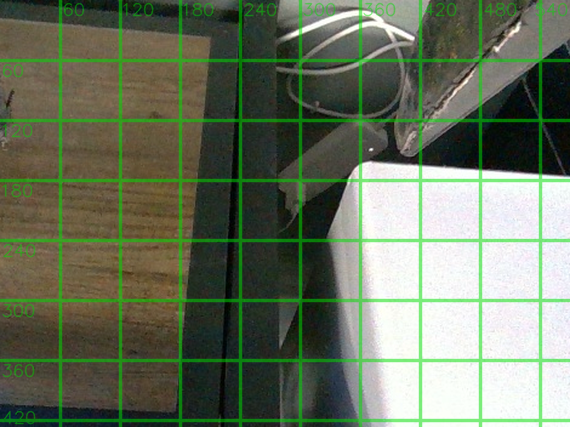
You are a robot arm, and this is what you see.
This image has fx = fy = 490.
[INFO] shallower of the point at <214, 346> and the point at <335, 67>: the point at <214, 346>
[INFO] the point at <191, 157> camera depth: 16.9 inches
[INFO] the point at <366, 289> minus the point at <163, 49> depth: -8.3 inches
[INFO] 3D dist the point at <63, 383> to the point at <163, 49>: 14.4 inches
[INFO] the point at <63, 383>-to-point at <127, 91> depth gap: 6.9 inches
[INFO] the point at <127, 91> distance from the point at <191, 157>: 4.2 inches
